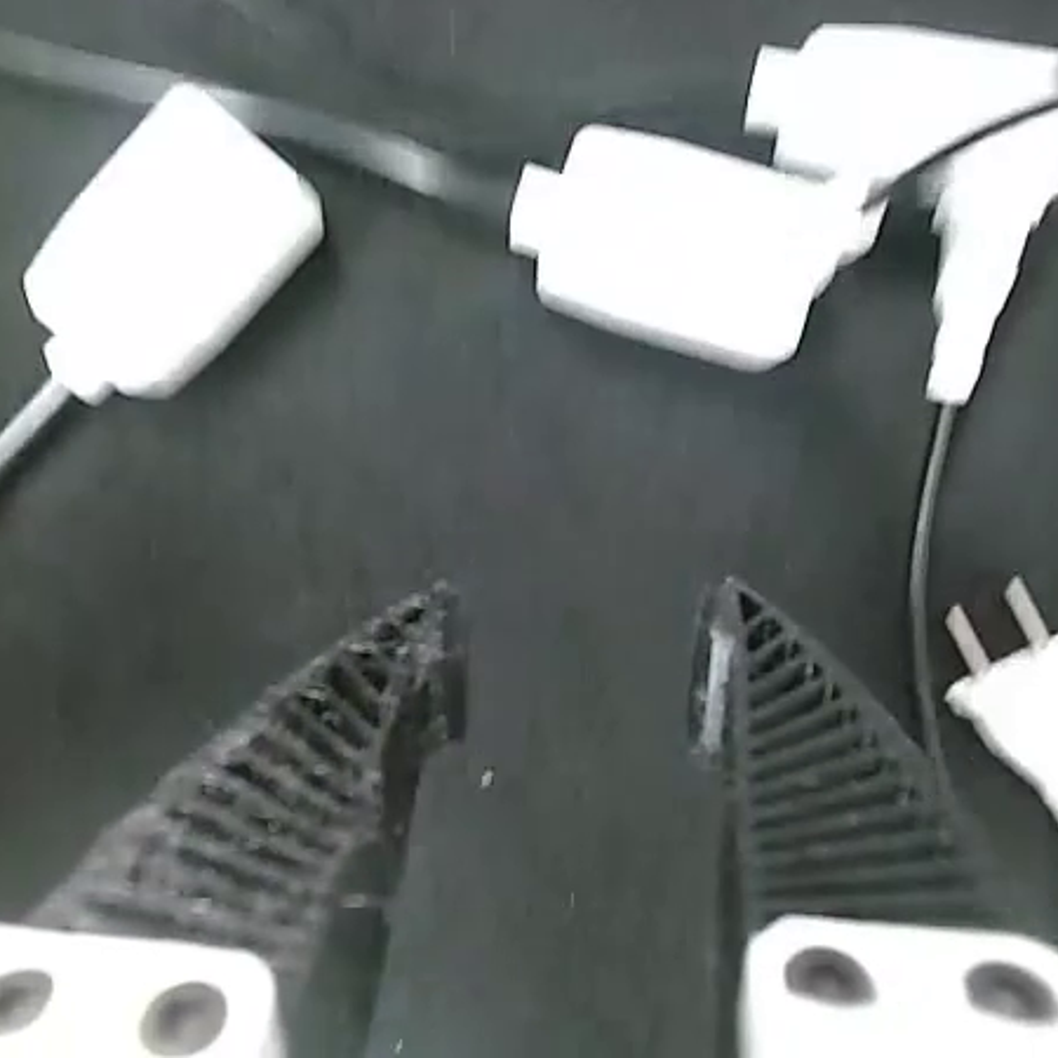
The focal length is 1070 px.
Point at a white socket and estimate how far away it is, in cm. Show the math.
Location: (172, 236)
Opposite edges: (57, 382), (265, 142)
Apparent size = √((265 - 57)² + (382 - 142)²) = 318 px
True size ≈ 5.9 cm
Distance = focal length · true size / apparent size = 1070 · 5.9 / 318 = 19.9 cm
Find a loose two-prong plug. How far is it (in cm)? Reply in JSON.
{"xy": [1040, 718], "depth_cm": 19.9}
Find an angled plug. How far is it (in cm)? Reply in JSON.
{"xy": [901, 95], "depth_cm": 18.5}
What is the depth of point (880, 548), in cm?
20.9
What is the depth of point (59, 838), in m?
0.206
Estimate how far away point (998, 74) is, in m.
0.184
